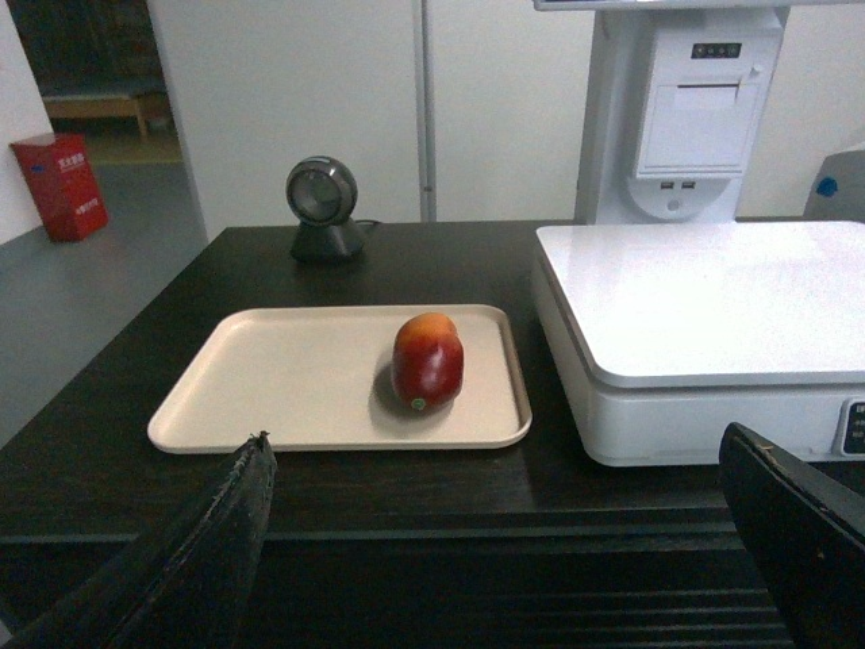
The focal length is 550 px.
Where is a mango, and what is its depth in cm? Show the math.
Position in the image: (429, 360)
Edge pixels: (392, 362), (464, 362)
Span in pixels = 464 - 392 = 72 px
Actual span ≈ 5.8 cm
Depth = focal length · actual span / span in pixels = 550 · 5.8 / 72 = 44.3 cm
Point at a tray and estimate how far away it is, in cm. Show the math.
Position in the image: (272, 380)
Edge pixels: (178, 381), (522, 376)
Span in pixels = √((522 - 178)² + (381 - 376)²) = 344 px
Actual span ≈ 30.5 cm
Depth = focal length · actual span / span in pixels = 550 · 30.5 / 344 = 48.8 cm
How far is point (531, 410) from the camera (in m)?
0.449
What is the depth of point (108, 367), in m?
0.527
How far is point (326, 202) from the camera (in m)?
0.716
